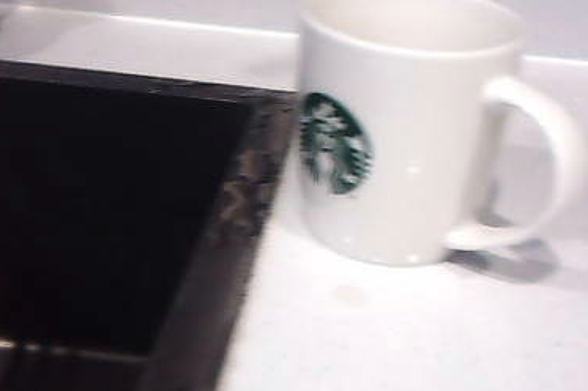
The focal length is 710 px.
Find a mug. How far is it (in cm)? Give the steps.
Position in the image: (415, 125)
Edges: (298, 125), (576, 125)
Size in pixels = 576 - 298 = 278 px
Real size: about 10.1 cm
Distance = focal length * real size / size in pixels = 710 * 10.1 / 278 = 25.8 cm
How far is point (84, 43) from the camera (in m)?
0.477
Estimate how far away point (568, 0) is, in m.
0.489
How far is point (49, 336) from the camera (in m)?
0.511
